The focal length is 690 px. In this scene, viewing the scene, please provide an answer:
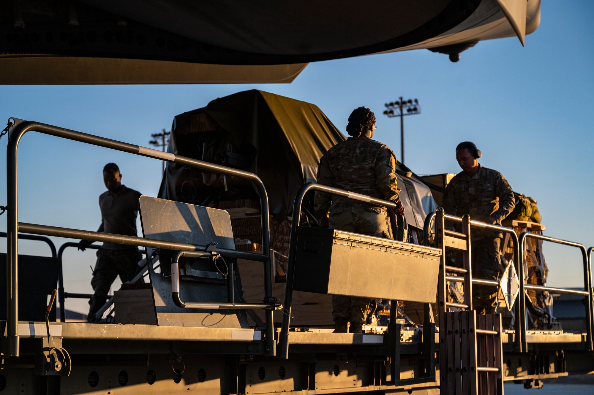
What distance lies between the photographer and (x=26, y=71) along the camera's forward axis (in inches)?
262

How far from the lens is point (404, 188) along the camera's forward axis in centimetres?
858

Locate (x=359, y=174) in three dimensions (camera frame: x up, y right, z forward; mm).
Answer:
(190, 515, 5660)

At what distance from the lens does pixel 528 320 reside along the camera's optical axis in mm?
9836

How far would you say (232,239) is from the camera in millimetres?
4781

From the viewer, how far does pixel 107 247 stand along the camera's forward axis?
8219mm

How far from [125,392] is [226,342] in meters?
0.66

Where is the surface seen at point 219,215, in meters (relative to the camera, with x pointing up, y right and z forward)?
(-0.12, -0.53, 4.75)

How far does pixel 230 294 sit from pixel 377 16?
312cm

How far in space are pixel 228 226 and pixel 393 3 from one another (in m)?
2.53

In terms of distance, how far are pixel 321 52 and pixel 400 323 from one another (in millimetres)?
2740

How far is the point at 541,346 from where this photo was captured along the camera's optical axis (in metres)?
7.30

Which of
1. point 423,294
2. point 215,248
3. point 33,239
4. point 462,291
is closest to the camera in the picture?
point 215,248

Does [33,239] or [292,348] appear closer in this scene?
[292,348]

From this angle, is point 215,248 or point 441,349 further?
point 441,349

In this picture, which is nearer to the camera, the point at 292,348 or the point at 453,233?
the point at 292,348

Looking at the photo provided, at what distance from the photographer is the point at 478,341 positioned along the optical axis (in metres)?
5.75

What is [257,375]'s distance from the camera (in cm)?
461

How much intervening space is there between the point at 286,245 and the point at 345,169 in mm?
1674

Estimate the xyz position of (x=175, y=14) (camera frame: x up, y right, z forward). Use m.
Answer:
(1.63, -1.09, 6.15)

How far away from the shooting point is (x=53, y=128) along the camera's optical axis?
3.36 meters

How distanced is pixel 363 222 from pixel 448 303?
3.54 ft

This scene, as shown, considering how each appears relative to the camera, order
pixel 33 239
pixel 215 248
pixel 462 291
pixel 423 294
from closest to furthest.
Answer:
pixel 215 248
pixel 423 294
pixel 33 239
pixel 462 291
